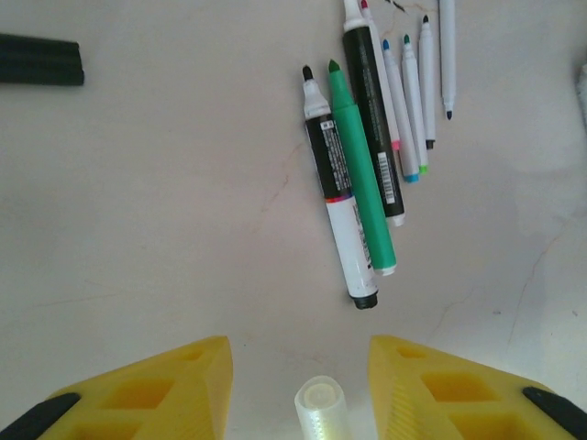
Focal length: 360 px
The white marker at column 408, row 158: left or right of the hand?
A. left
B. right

B

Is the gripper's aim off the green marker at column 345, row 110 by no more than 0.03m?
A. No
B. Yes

A

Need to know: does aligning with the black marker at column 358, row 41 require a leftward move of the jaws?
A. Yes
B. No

B

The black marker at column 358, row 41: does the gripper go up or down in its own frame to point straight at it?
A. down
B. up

B

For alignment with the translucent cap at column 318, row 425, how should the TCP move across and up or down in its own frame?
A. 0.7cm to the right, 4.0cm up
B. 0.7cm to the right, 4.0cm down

B

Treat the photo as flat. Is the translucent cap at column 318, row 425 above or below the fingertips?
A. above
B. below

B

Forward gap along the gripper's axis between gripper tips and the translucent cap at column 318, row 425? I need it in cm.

0.8cm.

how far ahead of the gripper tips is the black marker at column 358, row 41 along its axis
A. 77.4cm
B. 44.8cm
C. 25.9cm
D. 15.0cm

D

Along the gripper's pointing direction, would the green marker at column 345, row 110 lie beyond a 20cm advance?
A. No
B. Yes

A

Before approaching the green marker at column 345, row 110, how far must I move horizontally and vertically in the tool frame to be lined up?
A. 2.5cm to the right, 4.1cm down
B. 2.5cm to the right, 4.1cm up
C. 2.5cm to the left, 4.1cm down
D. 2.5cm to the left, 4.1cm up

B

